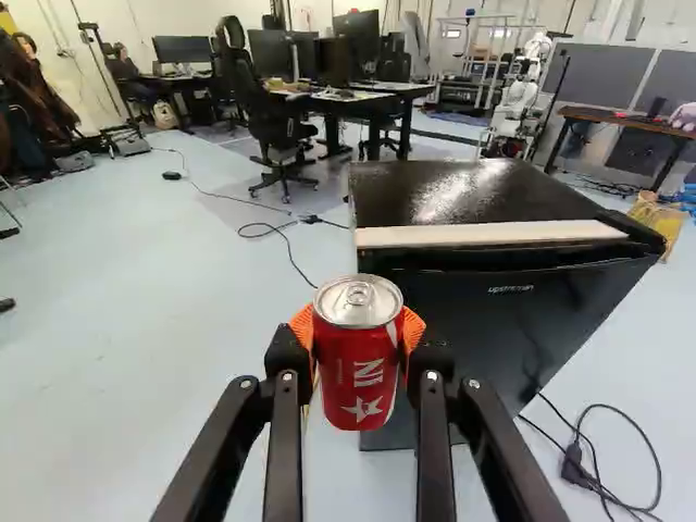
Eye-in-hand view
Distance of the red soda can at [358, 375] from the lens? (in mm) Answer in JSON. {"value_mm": 163}
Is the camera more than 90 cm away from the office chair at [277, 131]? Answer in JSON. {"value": true}
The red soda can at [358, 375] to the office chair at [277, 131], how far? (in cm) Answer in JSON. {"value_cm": 216.0}
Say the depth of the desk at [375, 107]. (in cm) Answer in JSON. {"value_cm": 166.8}
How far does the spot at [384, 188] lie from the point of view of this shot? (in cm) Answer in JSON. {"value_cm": 54.3}
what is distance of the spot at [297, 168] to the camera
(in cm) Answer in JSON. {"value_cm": 286.1}
